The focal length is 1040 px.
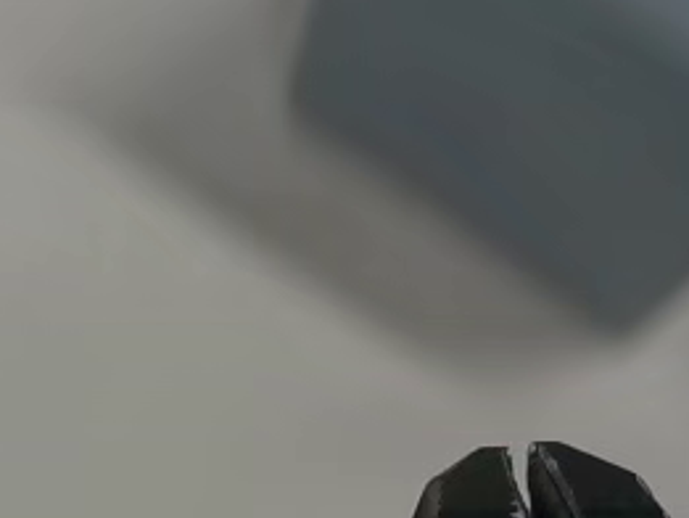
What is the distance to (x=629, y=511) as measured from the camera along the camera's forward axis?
71 mm

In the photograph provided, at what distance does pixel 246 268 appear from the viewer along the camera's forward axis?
176mm

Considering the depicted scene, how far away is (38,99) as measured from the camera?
18.4 cm

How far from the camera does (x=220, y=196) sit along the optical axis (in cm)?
18.2

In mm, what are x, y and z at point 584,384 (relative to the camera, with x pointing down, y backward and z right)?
(22, -180, 43)

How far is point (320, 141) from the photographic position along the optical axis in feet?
0.633

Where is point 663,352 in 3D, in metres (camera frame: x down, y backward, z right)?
(0.017, -0.188, 0.059)

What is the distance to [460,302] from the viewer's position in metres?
0.183

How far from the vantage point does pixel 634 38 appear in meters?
0.142

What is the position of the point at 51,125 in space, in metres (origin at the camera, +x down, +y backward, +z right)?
(-0.022, -0.182, -0.049)

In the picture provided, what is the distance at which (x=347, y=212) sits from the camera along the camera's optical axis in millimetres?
187

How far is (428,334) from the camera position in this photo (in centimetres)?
17.8
